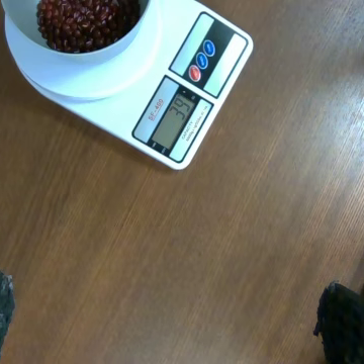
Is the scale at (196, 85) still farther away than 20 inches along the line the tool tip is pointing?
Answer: No.
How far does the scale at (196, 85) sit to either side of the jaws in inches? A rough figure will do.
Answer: Something like 1 inch right.
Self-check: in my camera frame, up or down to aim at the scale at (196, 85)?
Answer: Go up to aim at the scale at (196, 85).
